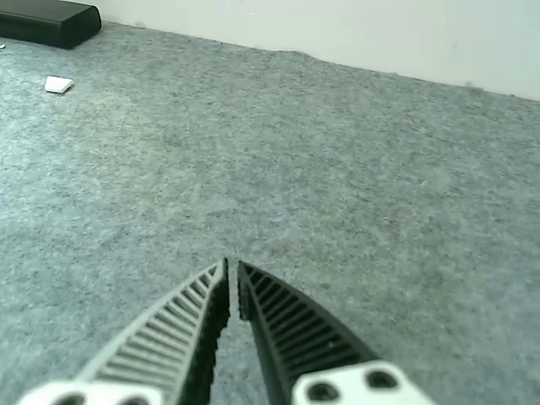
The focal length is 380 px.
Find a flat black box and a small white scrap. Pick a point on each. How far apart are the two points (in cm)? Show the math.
Flat black box: at (46, 21), depth: about 33.2 cm
Small white scrap: at (57, 83), depth: about 31.0 cm
Offset in the image plane: about 6.4 cm
Depth offset = 33.2 - 31.0 = 2.2 cm
Distance = sqrt(offset in the image plane^2 + depth offset^2) = sqrt(6.4^2 + 2.2^2) = 6.8 cm
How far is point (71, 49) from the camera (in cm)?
34.9
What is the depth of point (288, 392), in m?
0.073
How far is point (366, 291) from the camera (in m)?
0.214
